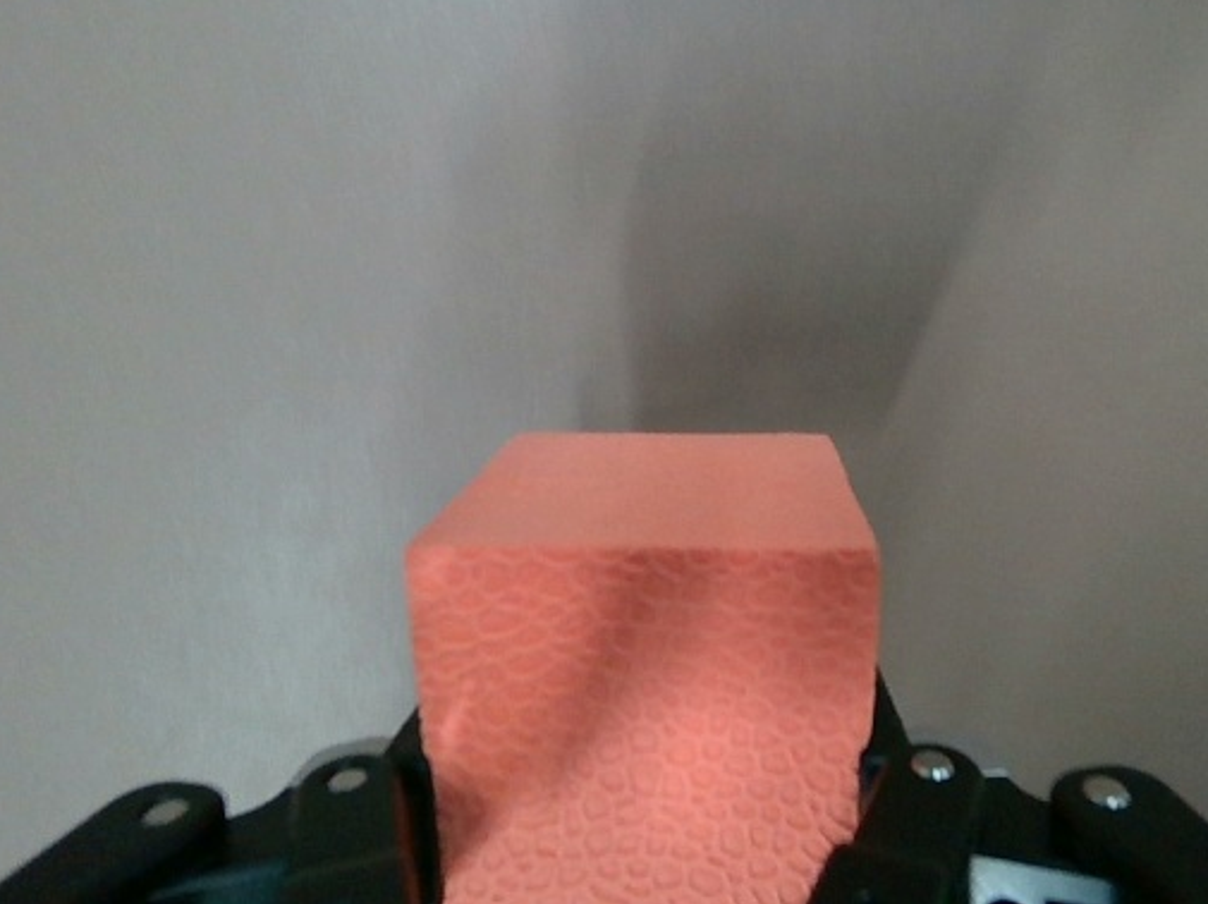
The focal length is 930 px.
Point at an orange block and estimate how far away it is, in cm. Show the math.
Location: (649, 608)
Edge pixels: (417, 670), (874, 670)
Apparent span = 874 − 417 = 457 px
Physical span ≈ 5.6 cm
Distance = focal length × physical span / apparent span = 930 × 5.6 / 457 = 11.4 cm
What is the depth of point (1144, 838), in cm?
9.7
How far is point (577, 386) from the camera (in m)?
0.22
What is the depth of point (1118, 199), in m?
0.22
